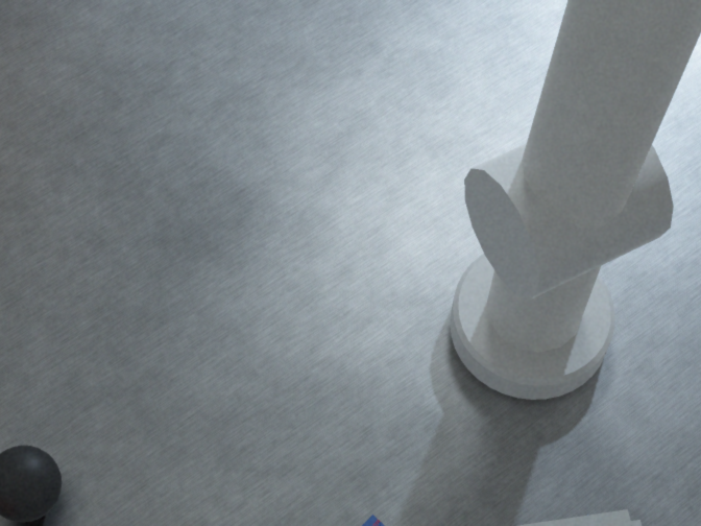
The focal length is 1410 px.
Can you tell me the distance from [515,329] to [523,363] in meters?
0.033

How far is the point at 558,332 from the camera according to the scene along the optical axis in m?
1.074

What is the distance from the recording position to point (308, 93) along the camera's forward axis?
125.5cm

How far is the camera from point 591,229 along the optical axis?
0.931 metres

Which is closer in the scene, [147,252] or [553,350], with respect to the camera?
[553,350]

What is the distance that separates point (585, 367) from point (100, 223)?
0.420m

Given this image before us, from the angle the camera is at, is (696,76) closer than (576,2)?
No

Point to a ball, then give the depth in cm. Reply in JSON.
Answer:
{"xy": [23, 483], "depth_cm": 101.7}

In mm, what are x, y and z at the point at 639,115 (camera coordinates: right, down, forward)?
(166, -85, 810)

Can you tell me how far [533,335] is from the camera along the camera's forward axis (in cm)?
107.6

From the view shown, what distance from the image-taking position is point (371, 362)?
3.707 ft

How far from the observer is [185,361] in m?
1.127

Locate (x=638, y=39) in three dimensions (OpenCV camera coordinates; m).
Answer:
(0.152, -0.118, 0.743)

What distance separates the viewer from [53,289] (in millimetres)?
1155

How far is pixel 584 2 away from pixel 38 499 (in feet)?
1.781

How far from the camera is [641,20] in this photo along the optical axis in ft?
2.394

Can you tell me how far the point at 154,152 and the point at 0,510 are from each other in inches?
13.80
